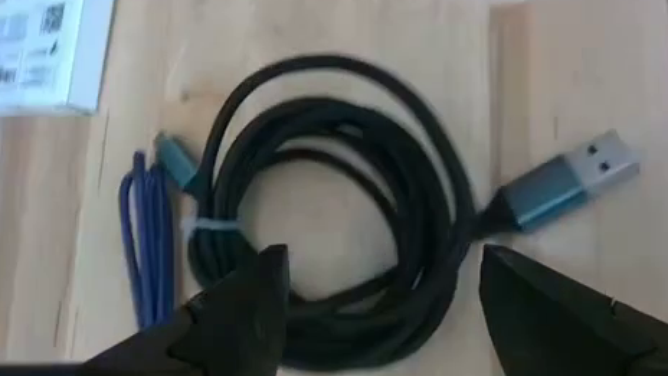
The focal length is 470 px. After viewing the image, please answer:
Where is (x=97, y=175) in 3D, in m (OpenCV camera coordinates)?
(-0.104, -0.006, 0.209)

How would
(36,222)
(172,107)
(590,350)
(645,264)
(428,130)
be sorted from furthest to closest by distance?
(36,222) > (172,107) > (428,130) > (645,264) > (590,350)

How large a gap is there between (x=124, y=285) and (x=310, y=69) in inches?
4.48

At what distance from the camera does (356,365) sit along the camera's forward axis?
13.0 cm

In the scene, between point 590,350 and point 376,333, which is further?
point 376,333

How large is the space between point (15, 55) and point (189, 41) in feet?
0.323

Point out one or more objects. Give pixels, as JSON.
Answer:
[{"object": "black cable", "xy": [323, 213]}]

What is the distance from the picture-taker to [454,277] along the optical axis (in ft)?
0.390

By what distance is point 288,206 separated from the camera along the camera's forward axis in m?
0.158

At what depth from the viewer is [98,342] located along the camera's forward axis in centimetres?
19.3

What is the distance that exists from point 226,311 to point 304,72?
4.23 inches

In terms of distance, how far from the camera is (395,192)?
5.23 inches

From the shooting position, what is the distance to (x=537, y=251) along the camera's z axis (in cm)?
11.9

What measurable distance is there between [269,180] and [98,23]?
4.79 inches

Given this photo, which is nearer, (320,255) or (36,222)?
(320,255)

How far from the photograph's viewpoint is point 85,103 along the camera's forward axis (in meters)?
0.210

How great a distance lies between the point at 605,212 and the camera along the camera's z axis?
11.2 centimetres

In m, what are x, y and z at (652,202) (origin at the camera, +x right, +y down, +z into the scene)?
(0.075, 0.003, 0.108)
